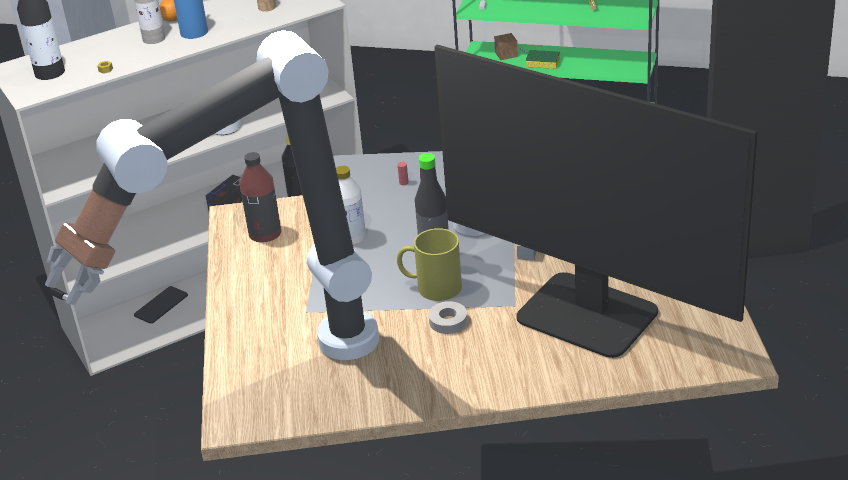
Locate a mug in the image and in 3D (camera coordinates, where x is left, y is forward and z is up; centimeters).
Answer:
(435, 264), at (-2.1, 257.7, -4.5)

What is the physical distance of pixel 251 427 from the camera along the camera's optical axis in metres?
2.385

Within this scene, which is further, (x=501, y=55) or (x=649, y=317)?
(x=501, y=55)

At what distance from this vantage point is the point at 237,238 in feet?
9.321

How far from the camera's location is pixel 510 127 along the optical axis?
7.948 ft

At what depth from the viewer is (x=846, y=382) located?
366.4cm

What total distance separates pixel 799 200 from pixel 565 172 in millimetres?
1820

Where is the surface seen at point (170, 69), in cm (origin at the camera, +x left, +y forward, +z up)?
(69.8, 386.6, 47.0)

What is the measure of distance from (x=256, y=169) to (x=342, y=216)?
1.436 feet

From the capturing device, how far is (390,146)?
187.90 inches

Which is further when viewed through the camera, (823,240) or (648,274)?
(823,240)

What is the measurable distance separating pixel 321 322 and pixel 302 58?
0.583 m

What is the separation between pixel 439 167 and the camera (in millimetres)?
3000

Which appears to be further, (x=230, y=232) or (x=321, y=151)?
(x=230, y=232)

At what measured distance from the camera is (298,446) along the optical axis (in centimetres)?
237.0

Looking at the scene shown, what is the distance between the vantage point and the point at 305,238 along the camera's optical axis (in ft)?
9.264

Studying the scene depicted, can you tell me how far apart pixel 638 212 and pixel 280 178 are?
1.941 metres

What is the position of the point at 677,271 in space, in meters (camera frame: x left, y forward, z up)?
(-0.427, 2.367, -0.053)
